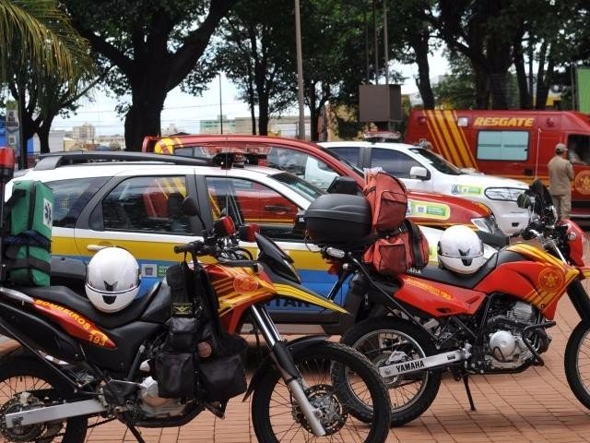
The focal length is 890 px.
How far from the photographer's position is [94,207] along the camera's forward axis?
668 centimetres

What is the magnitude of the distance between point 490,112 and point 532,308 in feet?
48.0

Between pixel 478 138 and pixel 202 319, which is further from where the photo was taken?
pixel 478 138

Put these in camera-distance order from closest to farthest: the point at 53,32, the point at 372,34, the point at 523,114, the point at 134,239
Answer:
the point at 134,239
the point at 53,32
the point at 523,114
the point at 372,34

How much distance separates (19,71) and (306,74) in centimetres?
3163

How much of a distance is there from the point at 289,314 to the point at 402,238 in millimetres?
1322

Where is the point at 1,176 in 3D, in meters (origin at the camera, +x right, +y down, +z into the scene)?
(-1.41, -0.21, 4.27)

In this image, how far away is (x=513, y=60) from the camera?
105ft

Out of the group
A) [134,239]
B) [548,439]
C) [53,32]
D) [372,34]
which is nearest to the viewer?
[548,439]

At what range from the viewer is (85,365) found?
4.32 meters

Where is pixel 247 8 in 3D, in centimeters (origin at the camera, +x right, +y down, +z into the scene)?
(-145, -647, 2716)

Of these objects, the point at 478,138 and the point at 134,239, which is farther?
the point at 478,138

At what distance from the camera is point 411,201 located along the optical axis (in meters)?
8.84

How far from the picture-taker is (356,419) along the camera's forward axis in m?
4.49

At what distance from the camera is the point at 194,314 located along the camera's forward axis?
4.19 metres

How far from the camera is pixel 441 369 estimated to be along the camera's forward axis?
520cm

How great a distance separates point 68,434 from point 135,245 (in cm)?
237

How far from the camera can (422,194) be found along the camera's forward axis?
29.9ft

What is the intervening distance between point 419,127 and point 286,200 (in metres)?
13.6

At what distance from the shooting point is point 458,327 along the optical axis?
528 cm

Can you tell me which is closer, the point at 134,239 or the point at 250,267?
the point at 250,267

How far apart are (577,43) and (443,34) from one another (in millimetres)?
6945

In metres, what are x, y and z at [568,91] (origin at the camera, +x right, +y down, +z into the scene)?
(10.88, -5.16, 35.50)
